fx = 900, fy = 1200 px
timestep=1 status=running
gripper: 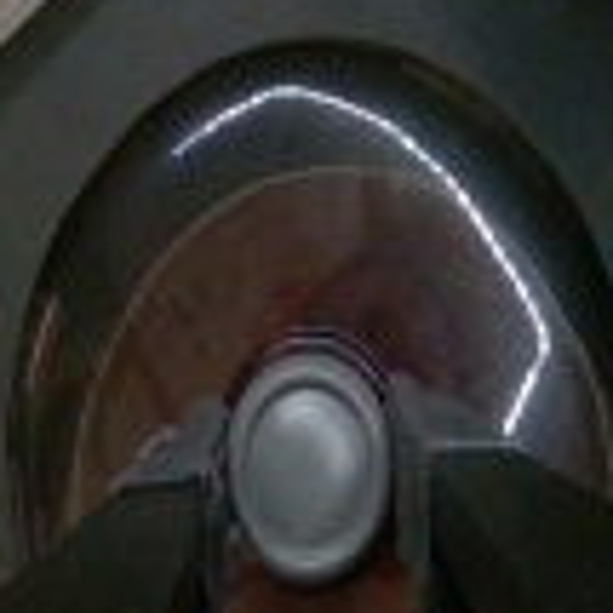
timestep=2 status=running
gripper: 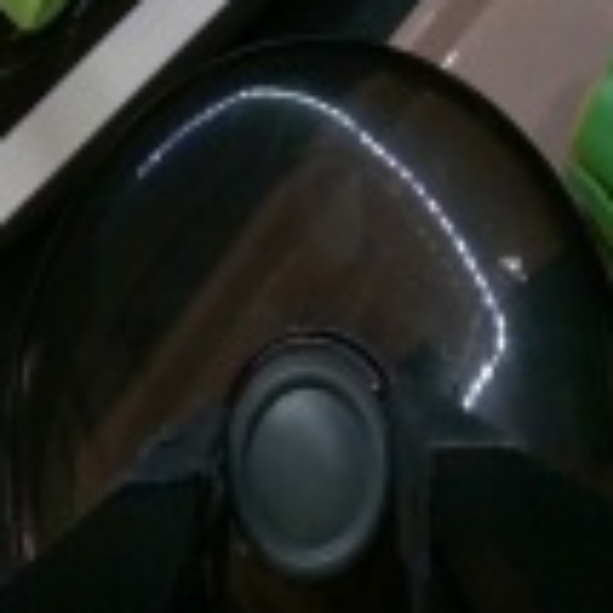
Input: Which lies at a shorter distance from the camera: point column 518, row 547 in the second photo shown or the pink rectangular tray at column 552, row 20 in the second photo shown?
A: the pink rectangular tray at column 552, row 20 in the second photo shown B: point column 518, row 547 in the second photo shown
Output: B: point column 518, row 547 in the second photo shown
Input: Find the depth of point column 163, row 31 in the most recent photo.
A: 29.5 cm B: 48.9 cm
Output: A: 29.5 cm
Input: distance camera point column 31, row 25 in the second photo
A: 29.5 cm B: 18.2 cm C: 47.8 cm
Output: A: 29.5 cm
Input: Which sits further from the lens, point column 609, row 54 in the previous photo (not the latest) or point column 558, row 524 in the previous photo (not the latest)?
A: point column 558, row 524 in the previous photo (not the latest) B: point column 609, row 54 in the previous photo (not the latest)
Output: B: point column 609, row 54 in the previous photo (not the latest)
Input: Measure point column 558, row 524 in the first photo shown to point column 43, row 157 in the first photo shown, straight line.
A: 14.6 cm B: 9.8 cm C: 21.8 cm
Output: C: 21.8 cm
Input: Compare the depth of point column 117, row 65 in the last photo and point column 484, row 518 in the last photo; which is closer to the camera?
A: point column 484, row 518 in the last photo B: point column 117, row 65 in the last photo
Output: A: point column 484, row 518 in the last photo
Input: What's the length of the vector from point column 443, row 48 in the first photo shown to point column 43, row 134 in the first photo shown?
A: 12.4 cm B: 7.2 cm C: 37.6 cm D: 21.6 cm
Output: A: 12.4 cm
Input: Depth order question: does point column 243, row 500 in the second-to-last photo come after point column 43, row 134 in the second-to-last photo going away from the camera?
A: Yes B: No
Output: B: No
